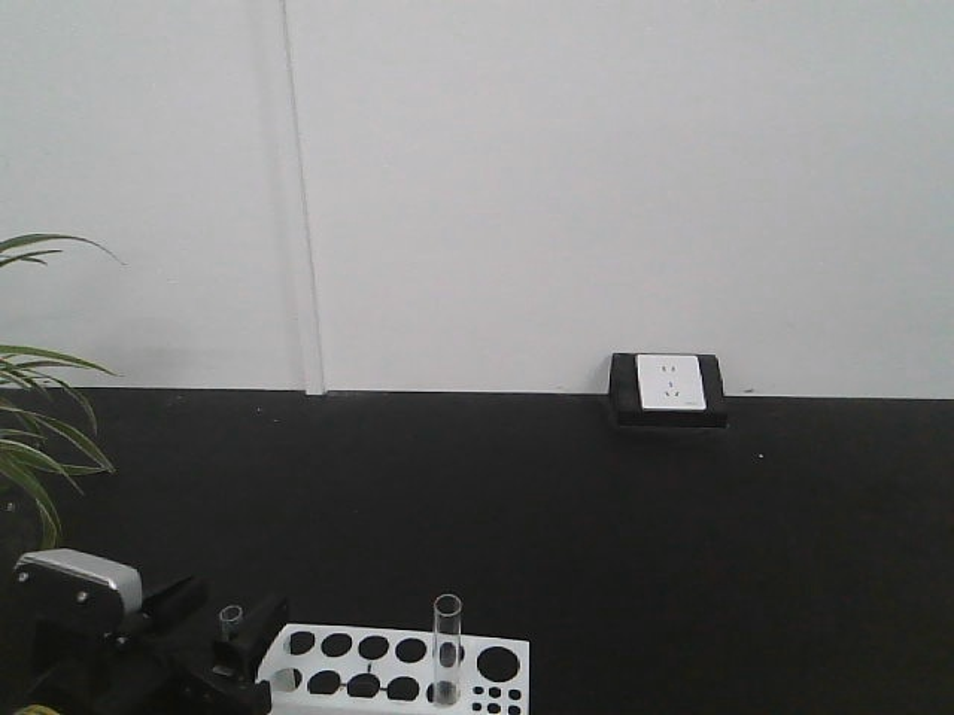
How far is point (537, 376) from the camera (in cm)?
107.3
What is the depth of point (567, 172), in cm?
94.8
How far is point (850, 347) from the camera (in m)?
1.04
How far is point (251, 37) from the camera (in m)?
0.90
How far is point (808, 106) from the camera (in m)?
0.91
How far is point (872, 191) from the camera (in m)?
0.95
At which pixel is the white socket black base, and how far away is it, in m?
(680, 391), 0.996 m
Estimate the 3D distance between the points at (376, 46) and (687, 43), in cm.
37.7
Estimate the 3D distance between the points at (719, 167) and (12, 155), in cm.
91.5
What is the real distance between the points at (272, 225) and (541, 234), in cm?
36.3
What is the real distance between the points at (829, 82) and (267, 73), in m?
0.69
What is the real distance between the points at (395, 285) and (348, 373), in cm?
15.7
